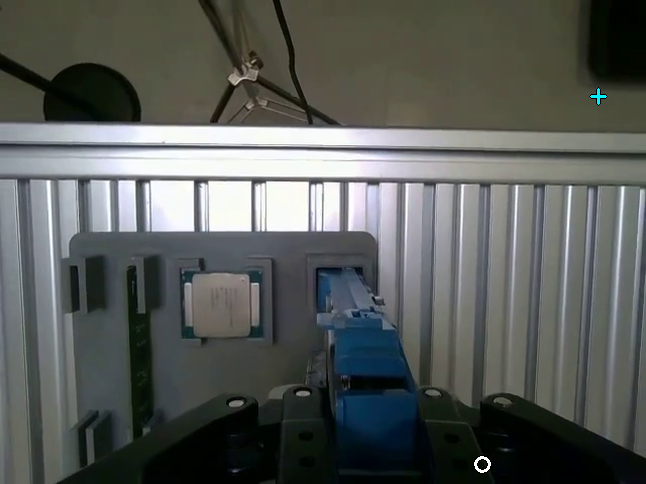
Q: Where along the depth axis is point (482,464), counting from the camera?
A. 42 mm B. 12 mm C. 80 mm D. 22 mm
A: C
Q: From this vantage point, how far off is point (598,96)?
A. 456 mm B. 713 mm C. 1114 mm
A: C
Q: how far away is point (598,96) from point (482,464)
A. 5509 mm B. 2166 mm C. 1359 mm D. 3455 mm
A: C
